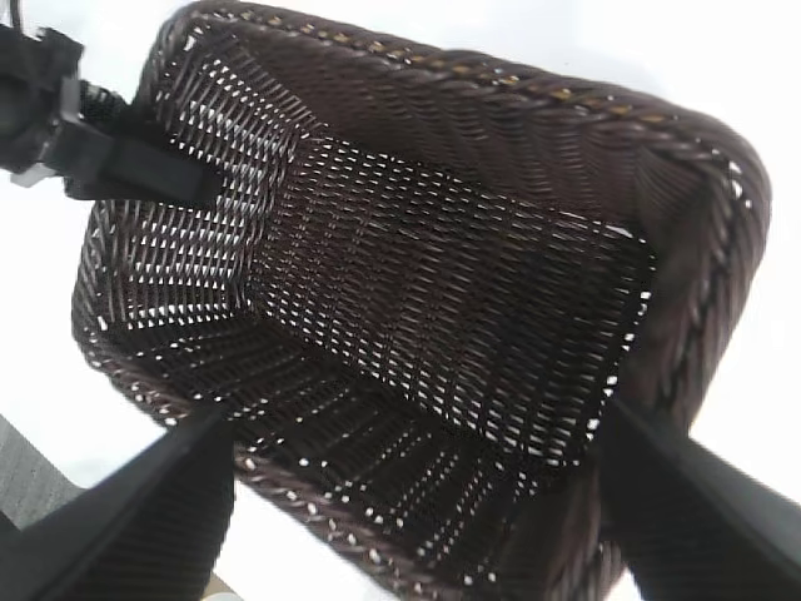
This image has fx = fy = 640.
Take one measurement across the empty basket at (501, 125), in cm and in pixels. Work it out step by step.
Actual size ≈ 19.4 cm
Edge pixels: (316, 535), (491, 57)
Apparent size = √((491 - 316)² + (535 - 57)²) = 509 px
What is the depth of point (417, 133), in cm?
32.4
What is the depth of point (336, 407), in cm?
32.2
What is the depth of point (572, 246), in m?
0.324
